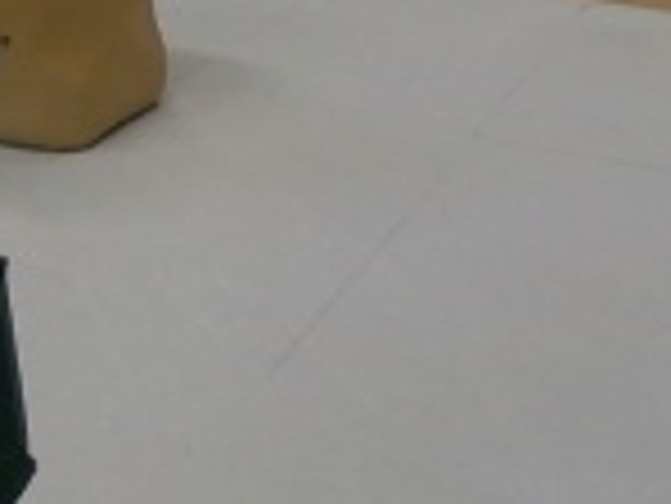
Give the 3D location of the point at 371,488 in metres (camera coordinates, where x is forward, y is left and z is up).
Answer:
(0.199, -0.008, -0.048)

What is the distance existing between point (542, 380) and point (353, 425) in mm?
46

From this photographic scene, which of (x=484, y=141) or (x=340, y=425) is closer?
(x=340, y=425)

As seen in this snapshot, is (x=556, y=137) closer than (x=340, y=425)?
No

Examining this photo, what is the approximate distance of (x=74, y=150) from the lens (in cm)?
32.8

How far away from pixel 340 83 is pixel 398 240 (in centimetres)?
11.0

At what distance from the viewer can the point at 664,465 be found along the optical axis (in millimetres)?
201

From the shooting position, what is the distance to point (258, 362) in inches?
9.19

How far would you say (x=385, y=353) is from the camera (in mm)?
235

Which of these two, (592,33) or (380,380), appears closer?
(380,380)

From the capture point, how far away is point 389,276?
10.28 inches

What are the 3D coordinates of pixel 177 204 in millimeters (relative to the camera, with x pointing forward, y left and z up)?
(296, 46, 14)

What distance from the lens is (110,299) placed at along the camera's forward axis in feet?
0.842

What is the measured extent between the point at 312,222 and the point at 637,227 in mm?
94

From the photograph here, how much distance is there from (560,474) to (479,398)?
28mm

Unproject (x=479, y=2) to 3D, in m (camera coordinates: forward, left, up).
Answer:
(0.440, -0.066, 0.113)

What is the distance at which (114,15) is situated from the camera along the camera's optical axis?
12.49 inches

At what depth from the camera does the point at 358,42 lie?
40.1cm

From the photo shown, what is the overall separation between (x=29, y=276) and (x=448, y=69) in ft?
0.598

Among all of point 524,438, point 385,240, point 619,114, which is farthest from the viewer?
point 619,114

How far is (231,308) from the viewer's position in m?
0.252

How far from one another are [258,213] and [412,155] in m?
0.058

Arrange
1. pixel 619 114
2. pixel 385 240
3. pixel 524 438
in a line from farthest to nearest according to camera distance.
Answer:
1. pixel 619 114
2. pixel 385 240
3. pixel 524 438
